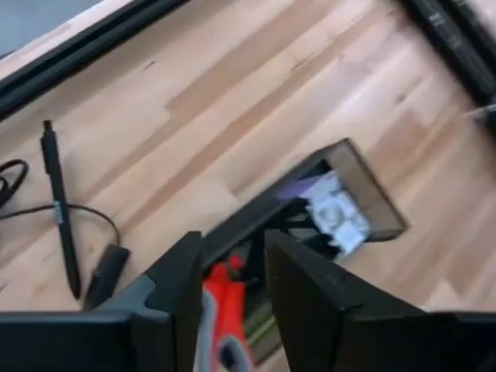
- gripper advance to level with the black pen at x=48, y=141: 17.7 cm.
